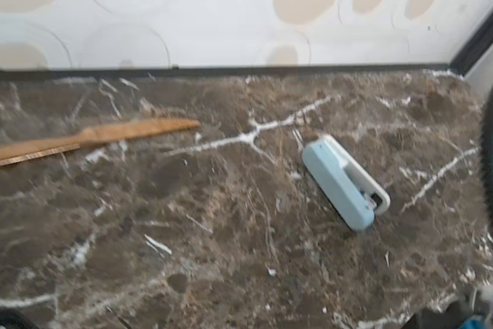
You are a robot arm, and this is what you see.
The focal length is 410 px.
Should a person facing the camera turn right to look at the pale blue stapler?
no
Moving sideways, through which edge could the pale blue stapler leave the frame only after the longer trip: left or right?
left
